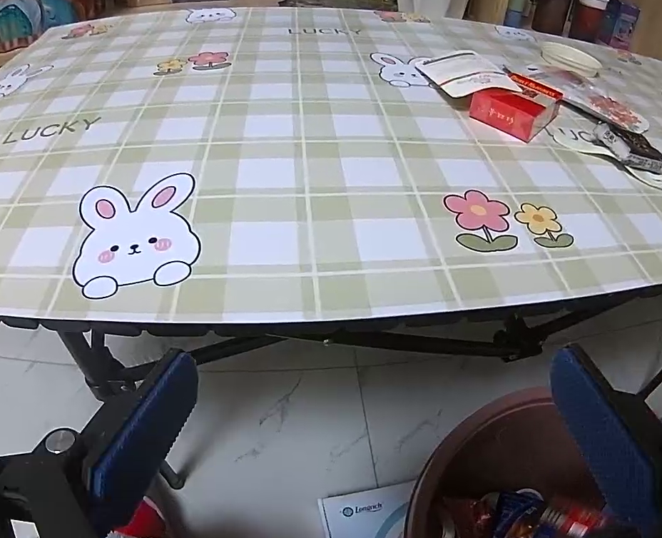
The surface at (491, 163) is at a depth of 29.0 centimeters.
Relative to the camera, the surface at (404, 142) sits at a depth of 30.2 centimeters.
From the camera, the surface at (257, 498) is more distant than the surface at (406, 275) by 36.0 centimeters.
The surface at (396, 117) has a depth from the camera of 32.9 centimeters.
